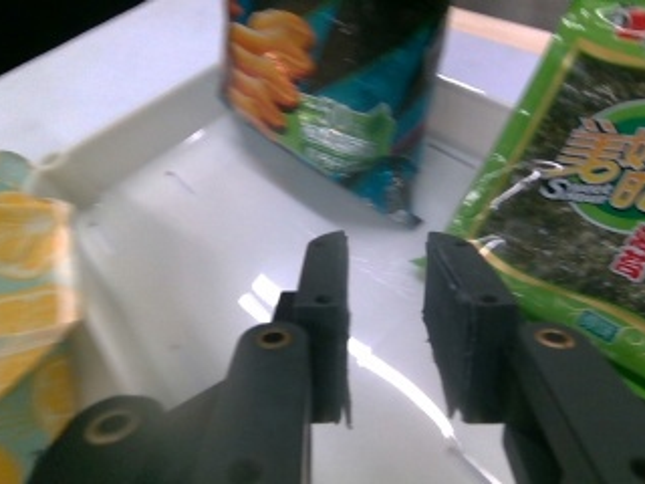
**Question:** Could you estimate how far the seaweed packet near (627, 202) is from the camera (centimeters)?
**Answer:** Its depth is about 15.3 cm.

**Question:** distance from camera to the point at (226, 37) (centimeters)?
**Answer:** 22.5 cm.

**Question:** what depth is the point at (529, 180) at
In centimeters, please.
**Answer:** It's about 17.4 cm away.

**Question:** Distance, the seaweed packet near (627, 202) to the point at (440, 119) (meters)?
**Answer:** My estimate is 0.115 m.

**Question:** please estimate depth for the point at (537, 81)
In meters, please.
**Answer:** Close to 0.177 m.

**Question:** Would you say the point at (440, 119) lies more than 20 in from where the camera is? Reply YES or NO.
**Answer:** NO

